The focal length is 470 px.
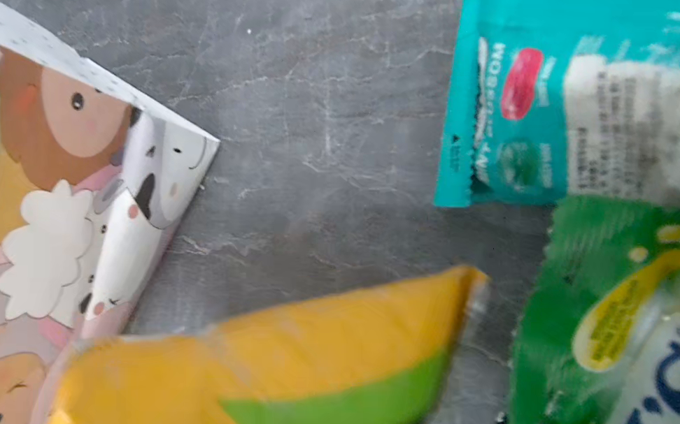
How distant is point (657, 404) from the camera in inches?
5.08

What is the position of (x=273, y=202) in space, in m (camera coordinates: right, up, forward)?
(-0.030, 0.004, 0.205)

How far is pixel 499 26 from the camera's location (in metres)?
0.152

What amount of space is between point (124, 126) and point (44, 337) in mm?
79

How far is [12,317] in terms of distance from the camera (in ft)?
0.439

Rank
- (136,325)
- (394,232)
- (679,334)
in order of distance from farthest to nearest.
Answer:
(136,325)
(394,232)
(679,334)

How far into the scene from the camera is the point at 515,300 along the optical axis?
17.5 centimetres

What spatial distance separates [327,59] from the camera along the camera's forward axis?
206mm

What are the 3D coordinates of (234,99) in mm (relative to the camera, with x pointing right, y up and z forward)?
(-51, 50, 217)

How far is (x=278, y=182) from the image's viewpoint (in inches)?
8.09

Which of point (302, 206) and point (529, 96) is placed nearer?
point (529, 96)

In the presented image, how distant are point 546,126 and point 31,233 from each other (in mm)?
155

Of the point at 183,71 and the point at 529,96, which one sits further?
the point at 183,71

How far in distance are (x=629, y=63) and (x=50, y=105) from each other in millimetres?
149

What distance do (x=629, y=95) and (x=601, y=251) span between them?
1.33 inches

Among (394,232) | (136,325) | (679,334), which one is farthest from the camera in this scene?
(136,325)

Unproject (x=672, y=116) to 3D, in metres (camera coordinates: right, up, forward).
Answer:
(0.068, 0.019, 0.125)

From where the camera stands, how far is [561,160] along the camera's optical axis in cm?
15.2

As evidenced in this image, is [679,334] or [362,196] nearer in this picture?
[679,334]

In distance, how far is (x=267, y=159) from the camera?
0.208m

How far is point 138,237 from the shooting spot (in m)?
0.182

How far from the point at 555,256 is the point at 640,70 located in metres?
0.041

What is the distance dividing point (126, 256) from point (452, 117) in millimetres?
131
